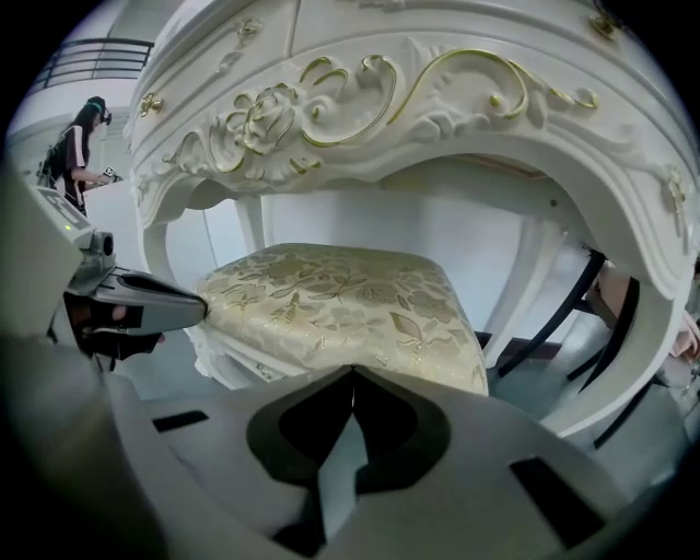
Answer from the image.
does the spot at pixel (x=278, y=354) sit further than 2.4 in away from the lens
yes
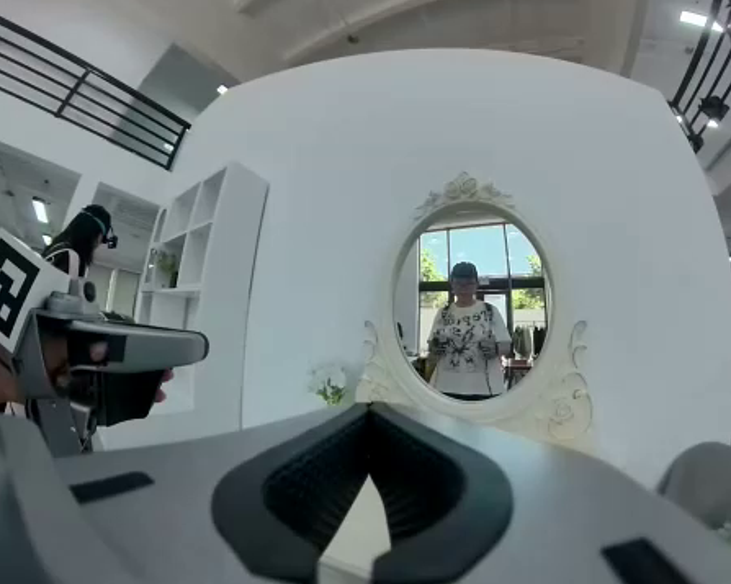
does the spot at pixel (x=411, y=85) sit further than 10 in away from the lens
yes
